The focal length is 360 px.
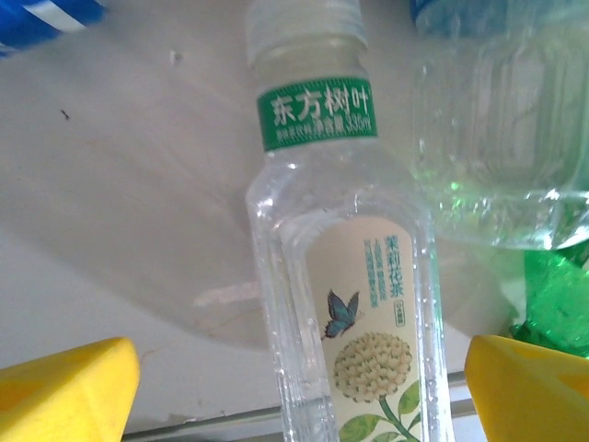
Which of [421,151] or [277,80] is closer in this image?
[277,80]

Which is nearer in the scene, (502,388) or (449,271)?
(502,388)

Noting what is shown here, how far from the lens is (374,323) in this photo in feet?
0.343

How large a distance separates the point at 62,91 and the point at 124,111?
0.025 metres

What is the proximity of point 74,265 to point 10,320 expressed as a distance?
0.128ft

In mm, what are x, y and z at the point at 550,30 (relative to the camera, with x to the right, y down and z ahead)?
(72, -53, 101)

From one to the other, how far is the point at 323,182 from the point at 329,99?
0.083 feet

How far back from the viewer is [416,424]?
0.365 feet

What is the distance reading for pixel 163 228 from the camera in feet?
0.509

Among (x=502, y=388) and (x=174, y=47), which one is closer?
(x=502, y=388)

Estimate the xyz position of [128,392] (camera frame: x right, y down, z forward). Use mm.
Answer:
(-42, 43, 91)

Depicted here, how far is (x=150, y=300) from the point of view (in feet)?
0.530

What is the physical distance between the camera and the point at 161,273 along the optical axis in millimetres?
159

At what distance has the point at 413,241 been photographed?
10.7cm

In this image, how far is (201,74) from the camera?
5.65 inches

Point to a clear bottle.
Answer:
(345, 277)

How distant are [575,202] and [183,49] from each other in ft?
0.469

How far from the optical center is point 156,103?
14.5cm
